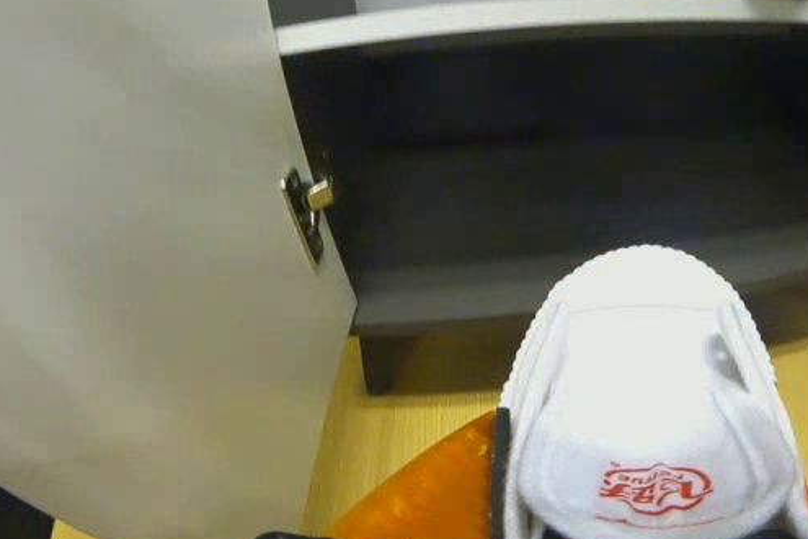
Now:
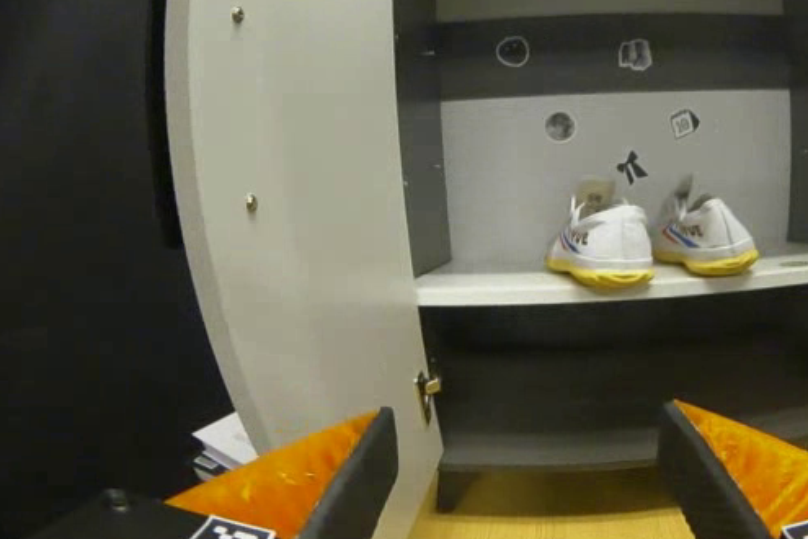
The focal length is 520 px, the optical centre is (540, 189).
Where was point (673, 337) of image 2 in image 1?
[654, 121]
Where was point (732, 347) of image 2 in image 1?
[731, 137]
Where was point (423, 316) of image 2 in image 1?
[293, 73]
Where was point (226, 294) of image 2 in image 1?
out of view
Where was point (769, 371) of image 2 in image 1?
[791, 171]
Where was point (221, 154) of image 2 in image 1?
out of view
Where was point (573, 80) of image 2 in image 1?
out of view
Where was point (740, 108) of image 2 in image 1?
out of view
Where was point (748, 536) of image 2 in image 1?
on the gripper
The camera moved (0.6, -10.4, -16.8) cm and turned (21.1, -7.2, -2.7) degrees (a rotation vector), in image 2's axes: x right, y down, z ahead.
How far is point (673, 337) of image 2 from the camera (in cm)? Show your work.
Same point in image 1: (654, 121)
Lens distortion: too large to triangulate
Estimated depth ~ 69.3 cm
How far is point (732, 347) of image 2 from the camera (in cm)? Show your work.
Same point in image 1: (731, 137)
Lens distortion: too large to triangulate
Estimated depth ~ 64.0 cm
